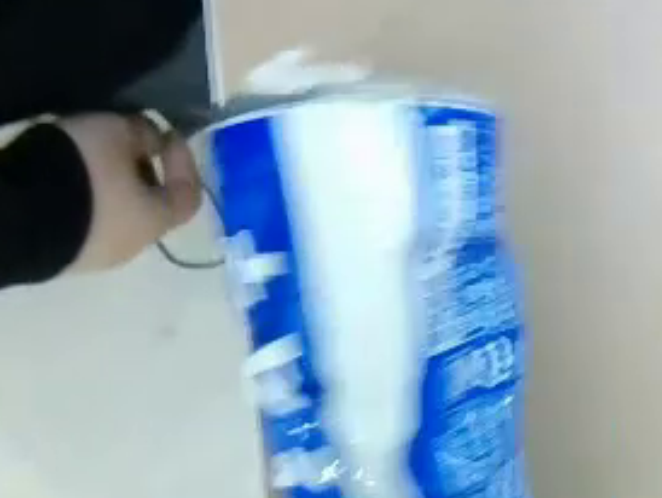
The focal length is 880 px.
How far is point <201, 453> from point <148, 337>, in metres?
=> 0.167 metres.
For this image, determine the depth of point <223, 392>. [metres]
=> 1.104 metres.
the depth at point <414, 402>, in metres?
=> 0.136 metres.
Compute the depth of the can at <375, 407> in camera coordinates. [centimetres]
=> 13.5 centimetres.
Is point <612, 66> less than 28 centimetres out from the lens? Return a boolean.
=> True
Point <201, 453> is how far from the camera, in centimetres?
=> 111.6 centimetres.
